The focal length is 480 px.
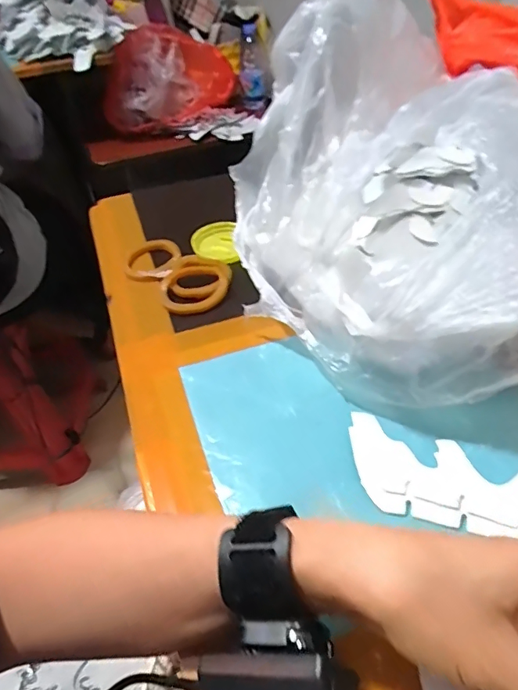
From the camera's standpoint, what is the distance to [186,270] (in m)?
0.477

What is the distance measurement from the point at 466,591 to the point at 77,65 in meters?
1.172

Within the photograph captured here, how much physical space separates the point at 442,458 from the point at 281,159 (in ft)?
0.956

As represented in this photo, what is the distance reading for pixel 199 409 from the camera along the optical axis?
37.5 centimetres

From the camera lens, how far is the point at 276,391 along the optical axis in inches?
14.78

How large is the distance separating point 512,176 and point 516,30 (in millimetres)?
285

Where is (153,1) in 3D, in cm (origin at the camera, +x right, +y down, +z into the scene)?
(-26.3, -85.8, 120.8)

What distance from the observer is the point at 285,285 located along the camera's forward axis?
1.305ft

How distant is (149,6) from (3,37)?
37.6 centimetres

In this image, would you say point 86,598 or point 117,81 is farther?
point 117,81

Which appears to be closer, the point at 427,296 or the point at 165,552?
the point at 165,552

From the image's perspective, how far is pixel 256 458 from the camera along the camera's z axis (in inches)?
13.33

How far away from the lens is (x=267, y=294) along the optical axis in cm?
39.6

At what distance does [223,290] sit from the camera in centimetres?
46.3

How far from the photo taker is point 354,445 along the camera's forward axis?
0.336 meters

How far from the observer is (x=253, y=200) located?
1.473ft

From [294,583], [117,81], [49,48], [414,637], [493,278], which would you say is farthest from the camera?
[117,81]

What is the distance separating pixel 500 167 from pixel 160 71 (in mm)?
1157

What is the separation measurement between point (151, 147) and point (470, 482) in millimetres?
1143

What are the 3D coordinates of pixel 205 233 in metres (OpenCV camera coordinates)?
(-0.059, -0.124, 0.536)

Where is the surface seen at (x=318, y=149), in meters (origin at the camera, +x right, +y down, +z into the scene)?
(0.055, -0.181, 0.446)

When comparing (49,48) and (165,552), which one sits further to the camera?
(49,48)

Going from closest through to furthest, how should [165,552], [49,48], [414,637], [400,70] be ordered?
[414,637] < [165,552] < [400,70] < [49,48]
